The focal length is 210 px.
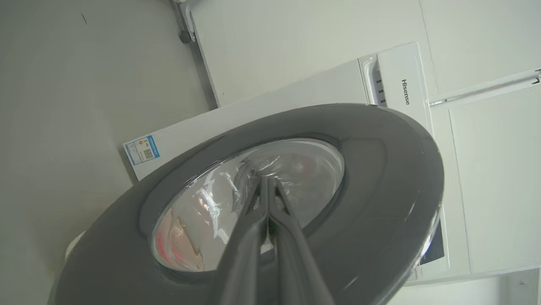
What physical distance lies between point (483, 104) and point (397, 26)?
1.629 ft

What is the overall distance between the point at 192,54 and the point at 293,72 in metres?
0.62

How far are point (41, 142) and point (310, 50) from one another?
3.230 feet

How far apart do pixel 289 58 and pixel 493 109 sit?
2.992 ft

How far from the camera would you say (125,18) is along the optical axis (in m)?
0.75

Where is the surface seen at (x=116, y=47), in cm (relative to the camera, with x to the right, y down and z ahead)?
(-52.7, -39.6, 68.6)

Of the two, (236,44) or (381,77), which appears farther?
(236,44)

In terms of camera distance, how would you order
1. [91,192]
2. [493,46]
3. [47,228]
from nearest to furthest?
[47,228] < [91,192] < [493,46]

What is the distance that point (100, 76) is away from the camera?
603 mm

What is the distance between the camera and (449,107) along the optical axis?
878 millimetres

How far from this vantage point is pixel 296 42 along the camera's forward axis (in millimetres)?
958

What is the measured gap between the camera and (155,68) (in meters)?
0.85

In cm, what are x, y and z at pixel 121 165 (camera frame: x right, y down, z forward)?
(-44.0, 0.7, 59.9)

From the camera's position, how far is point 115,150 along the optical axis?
1.946 ft

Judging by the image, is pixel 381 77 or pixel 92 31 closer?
pixel 381 77

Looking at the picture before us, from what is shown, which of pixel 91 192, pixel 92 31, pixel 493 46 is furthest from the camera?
pixel 493 46

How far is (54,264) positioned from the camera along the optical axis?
39.6cm

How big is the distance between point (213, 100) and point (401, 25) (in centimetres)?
97.1

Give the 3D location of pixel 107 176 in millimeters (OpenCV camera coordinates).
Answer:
(-444, 37, 553)

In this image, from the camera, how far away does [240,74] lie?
1.05 m

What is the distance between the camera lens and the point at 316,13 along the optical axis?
2.991 ft

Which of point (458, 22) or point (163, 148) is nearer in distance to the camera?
point (163, 148)

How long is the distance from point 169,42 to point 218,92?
0.33 m
